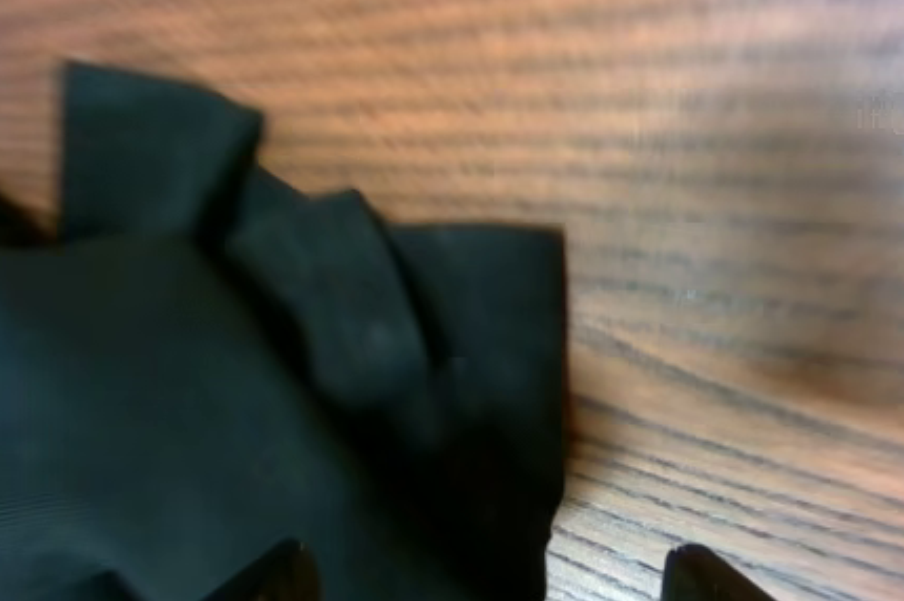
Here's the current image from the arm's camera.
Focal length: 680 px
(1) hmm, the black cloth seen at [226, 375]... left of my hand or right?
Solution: left
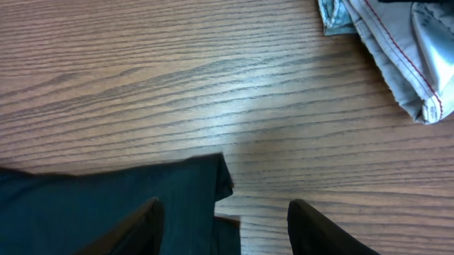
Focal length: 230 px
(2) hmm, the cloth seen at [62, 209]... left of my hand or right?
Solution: left
